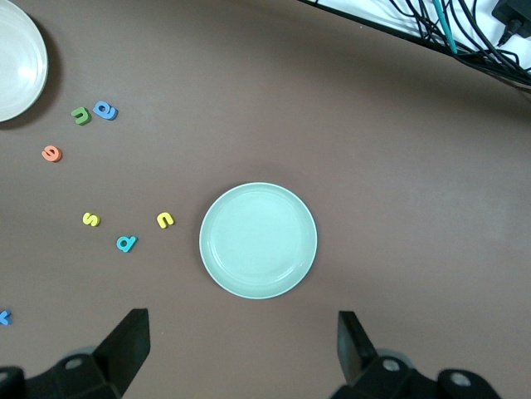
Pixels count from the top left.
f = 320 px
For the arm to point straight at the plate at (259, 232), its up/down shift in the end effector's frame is 4.1 cm down.
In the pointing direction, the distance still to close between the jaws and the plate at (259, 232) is 39.6 cm.
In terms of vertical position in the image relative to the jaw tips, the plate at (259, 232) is further up.
